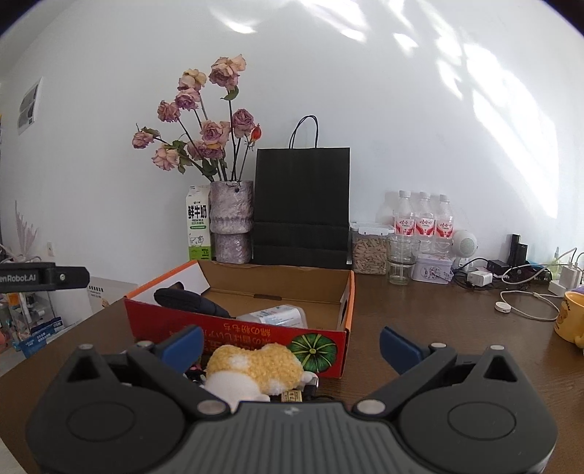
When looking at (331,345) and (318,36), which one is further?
(318,36)

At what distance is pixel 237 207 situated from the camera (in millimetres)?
722

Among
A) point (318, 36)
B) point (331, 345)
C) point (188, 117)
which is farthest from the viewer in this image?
point (188, 117)

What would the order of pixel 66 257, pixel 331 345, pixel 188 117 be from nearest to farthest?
pixel 331 345 → pixel 188 117 → pixel 66 257

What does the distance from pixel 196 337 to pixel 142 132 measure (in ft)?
2.486

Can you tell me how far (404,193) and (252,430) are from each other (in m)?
0.750

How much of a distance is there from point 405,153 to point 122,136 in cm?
105.0

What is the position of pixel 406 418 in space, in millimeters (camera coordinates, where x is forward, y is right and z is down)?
(49, 25, 35)

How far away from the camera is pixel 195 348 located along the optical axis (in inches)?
4.54

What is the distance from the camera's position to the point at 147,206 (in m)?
0.909

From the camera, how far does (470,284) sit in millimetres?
603

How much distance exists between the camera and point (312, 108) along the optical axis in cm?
70.9

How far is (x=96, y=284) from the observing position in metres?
1.082

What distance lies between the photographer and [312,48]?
2.129ft

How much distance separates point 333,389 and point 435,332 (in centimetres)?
22.4

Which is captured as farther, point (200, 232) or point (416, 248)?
point (200, 232)

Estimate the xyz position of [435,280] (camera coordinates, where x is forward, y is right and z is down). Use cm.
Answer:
(63.0, 36.9, 4.5)

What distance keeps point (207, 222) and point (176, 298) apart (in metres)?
0.496

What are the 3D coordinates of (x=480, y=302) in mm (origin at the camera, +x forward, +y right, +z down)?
(503, 424, 88)

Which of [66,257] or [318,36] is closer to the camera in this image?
[318,36]

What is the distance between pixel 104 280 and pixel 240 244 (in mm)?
803

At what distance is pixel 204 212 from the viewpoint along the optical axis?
0.767 meters

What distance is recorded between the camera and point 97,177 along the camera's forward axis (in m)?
0.929
